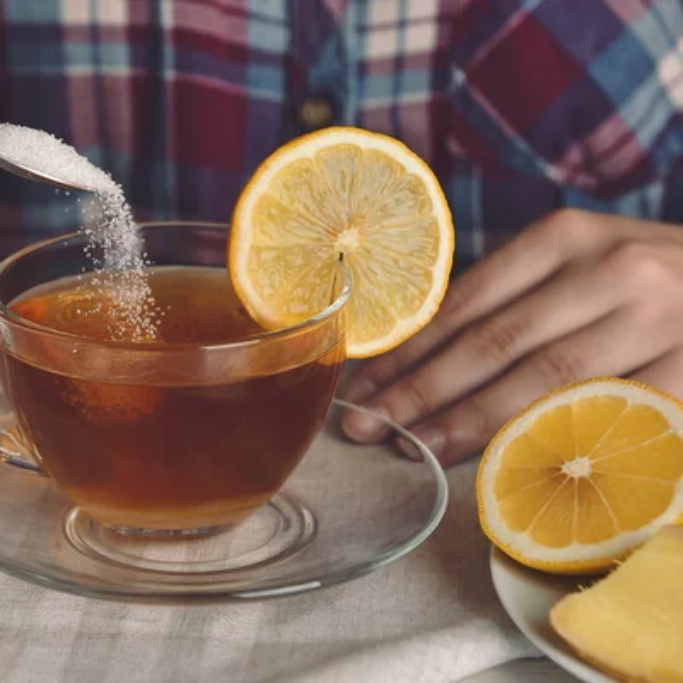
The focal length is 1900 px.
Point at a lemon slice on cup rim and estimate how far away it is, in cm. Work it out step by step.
Location: (349, 229)
Edge pixels: (236, 207), (451, 265)
Apparent span = sqrt((451 - 236)^2 + (265 - 207)^2) = 223 px
Actual span: about 6.3 cm
Distance from the camera = focal length * actual span / apparent span = 1900 * 6.3 / 223 = 53.7 cm
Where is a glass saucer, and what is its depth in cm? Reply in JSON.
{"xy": [229, 564], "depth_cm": 49.7}
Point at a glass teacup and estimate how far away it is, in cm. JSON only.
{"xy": [139, 393], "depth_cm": 47.8}
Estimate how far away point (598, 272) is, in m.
0.612
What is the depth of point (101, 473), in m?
0.494
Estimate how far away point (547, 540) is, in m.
0.479
